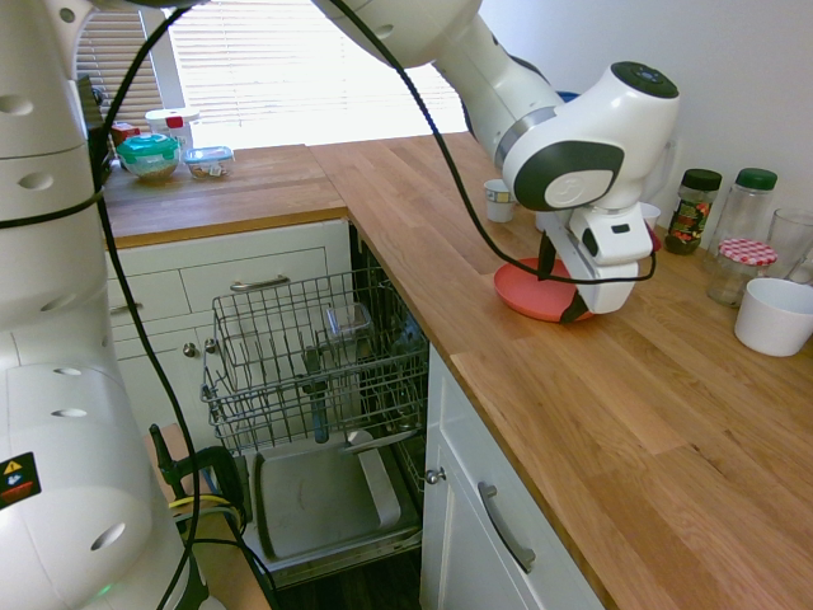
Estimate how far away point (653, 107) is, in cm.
45.3
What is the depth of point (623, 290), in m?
0.57
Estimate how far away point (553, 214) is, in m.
0.66
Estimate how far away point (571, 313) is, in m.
0.67
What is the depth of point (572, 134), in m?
0.46
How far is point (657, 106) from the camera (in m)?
0.45
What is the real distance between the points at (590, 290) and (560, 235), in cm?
9.2
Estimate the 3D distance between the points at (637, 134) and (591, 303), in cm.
20.7
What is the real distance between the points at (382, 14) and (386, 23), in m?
0.006
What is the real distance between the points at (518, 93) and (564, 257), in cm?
23.2
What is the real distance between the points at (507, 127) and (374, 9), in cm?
22.3
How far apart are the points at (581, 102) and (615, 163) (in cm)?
6.6
